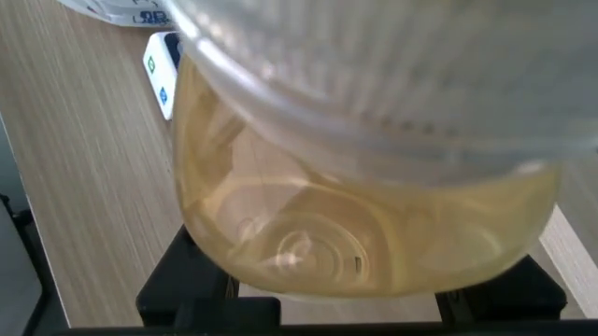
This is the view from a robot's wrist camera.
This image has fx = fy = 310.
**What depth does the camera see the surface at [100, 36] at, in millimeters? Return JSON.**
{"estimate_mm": 388}

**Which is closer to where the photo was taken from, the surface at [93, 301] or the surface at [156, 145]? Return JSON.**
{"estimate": "surface at [93, 301]"}

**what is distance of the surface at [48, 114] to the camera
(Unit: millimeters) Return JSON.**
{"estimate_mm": 324}

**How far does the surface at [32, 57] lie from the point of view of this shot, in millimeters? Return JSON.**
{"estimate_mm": 336}

